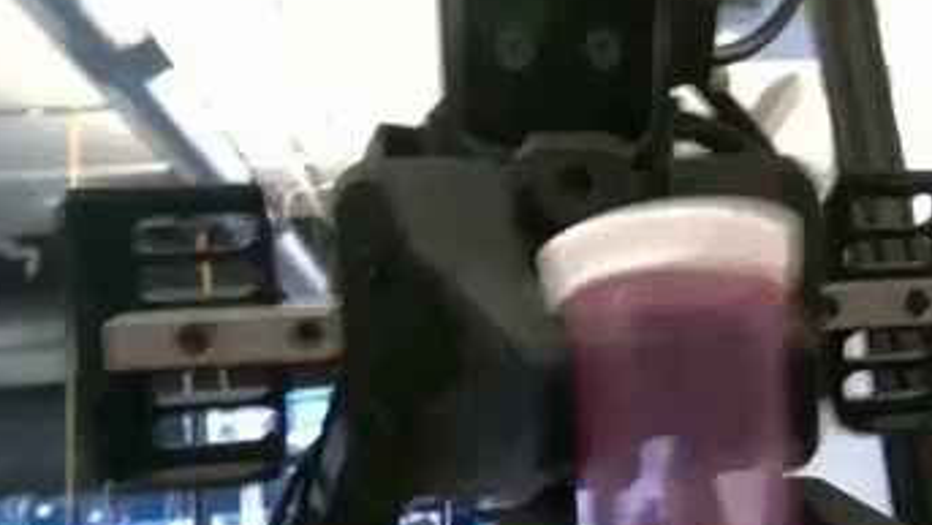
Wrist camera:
If I flick the round white cap at (705, 232) sideways toward whichever left-or-right border of the image is farthest, does it go left or right?
left
If every pixel's y were replaced by height minus y, which side would the round white cap at (705, 232) land on, left or right?
right
